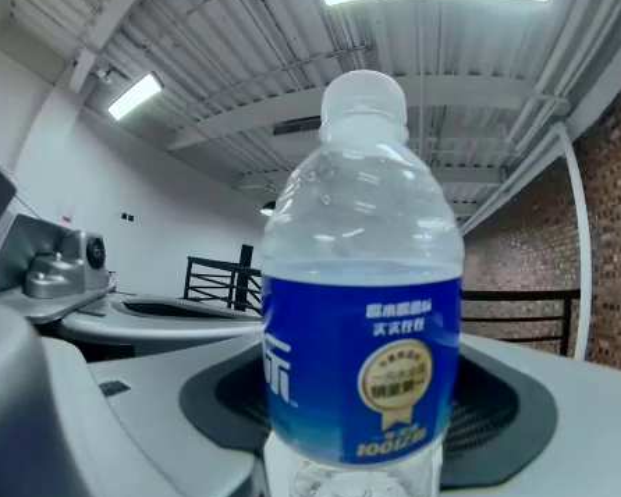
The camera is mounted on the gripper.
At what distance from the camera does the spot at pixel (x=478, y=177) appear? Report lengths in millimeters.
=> 2437 mm
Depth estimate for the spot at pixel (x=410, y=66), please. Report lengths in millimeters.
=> 1314 mm
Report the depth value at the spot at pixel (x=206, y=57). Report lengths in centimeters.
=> 160.3 cm
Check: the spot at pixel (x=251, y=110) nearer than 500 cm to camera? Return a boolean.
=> true
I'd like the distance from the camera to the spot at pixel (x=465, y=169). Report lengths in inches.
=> 99.7 in
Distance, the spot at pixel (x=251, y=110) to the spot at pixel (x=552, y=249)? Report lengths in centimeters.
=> 367.2 cm
